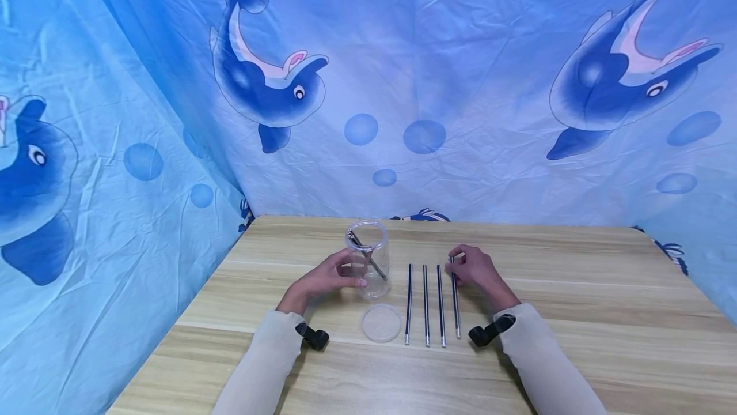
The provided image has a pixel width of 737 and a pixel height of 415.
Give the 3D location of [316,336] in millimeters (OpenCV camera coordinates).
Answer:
(-98, 243, 453)

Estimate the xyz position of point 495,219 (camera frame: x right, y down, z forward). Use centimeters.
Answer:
(31.0, 3.4, 68.8)

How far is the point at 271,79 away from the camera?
51.1 centimetres

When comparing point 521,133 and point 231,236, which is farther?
point 231,236

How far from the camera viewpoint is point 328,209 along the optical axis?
0.756 meters

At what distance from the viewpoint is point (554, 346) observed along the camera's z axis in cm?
37.8

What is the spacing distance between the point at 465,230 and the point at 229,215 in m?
0.604

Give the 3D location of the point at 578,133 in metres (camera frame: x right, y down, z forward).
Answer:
(0.391, -0.156, 0.514)

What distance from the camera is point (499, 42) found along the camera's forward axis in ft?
1.353

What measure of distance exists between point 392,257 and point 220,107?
20.63 inches

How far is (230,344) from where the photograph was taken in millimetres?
488

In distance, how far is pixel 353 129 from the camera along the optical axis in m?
0.564

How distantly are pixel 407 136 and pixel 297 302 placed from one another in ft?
1.368

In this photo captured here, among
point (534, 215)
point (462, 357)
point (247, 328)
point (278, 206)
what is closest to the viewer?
point (462, 357)

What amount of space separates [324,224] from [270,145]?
267 millimetres

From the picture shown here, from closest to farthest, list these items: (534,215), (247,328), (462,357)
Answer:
(462,357)
(247,328)
(534,215)

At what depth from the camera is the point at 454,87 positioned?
0.472 m

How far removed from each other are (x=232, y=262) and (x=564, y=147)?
0.782 meters

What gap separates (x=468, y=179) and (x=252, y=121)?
0.500 meters

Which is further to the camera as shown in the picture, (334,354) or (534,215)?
(534,215)

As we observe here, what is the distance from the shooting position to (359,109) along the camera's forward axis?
53.6 cm

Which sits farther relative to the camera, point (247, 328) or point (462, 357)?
point (247, 328)

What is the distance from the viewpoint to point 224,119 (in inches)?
22.98
